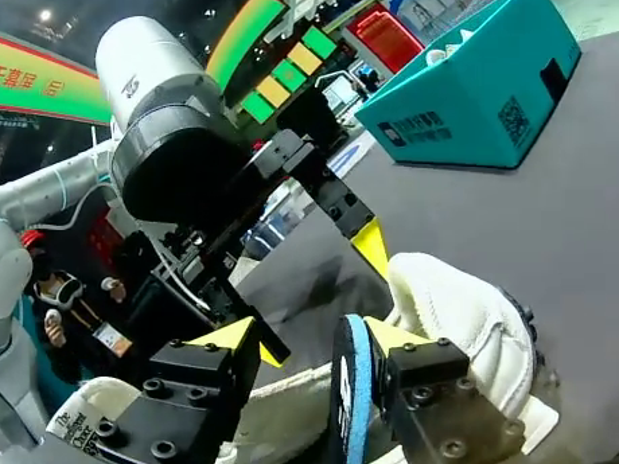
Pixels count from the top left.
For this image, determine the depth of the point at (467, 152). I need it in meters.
0.312 meters

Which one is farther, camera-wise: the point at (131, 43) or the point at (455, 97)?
The point at (455, 97)

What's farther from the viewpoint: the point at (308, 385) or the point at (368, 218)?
The point at (368, 218)

